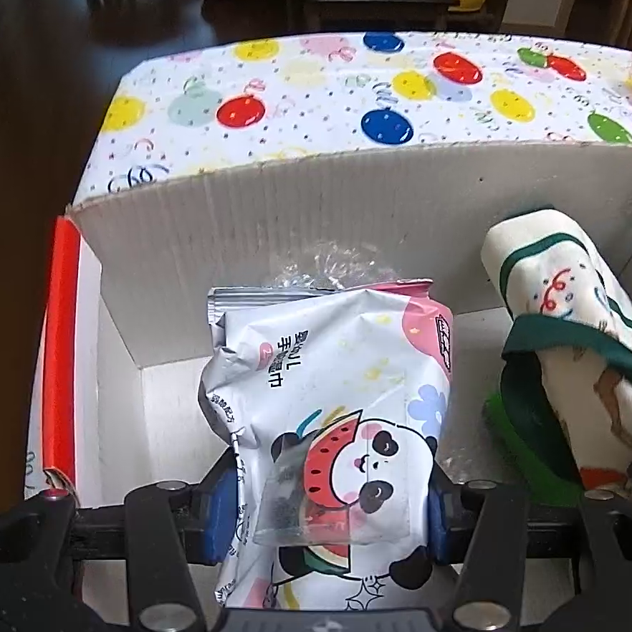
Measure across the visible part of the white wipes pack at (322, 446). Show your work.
Physical span ≈ 4.9 cm
Endpoints: (231, 448), (437, 445)
Span in pixels = √((437 - 231)² + (448 - 445)²) = 206 px
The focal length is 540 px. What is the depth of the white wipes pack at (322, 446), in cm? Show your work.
Distance = focal length · physical span / span in pixels = 540 · 4.9 / 206 = 12.8 cm
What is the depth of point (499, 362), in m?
0.265
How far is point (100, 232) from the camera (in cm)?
18.0
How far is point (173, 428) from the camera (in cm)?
24.2
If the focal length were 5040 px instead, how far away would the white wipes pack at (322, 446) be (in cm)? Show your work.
Distance = focal length · physical span / span in pixels = 5040 · 4.9 / 206 = 119.9 cm
